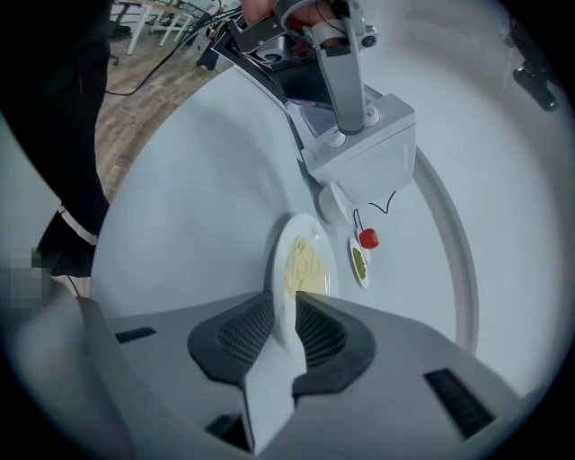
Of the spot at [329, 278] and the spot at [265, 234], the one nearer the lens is the spot at [265, 234].
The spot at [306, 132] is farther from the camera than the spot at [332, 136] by 4.6 inches.
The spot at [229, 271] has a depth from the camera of 3.7 inches.
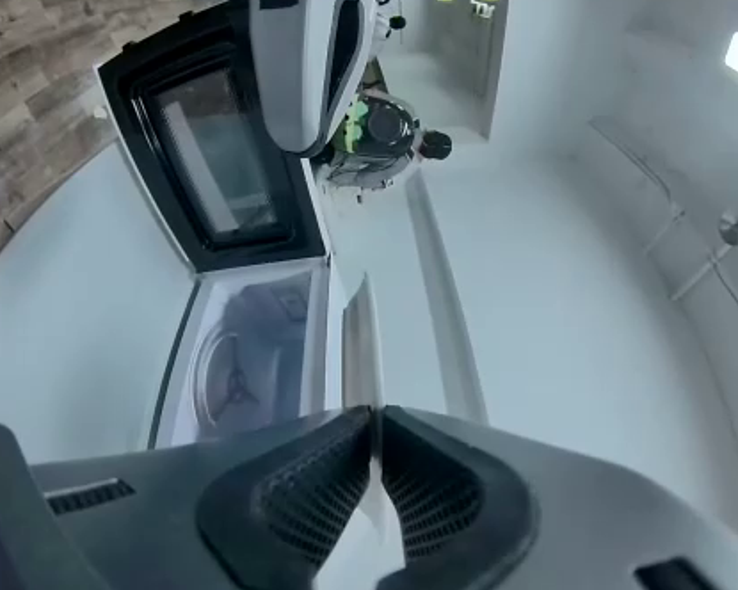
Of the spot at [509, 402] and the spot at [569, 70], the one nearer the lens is the spot at [509, 402].
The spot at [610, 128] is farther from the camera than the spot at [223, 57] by 54.5 inches.
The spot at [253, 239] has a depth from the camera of 15.7 inches.
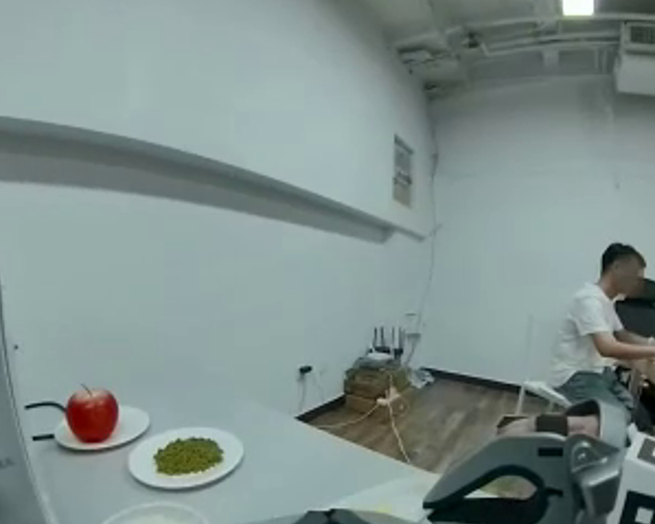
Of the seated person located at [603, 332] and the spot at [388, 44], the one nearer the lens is the seated person located at [603, 332].
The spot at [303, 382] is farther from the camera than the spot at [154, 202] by 28.5 inches.
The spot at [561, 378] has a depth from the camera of 59.9 inches.
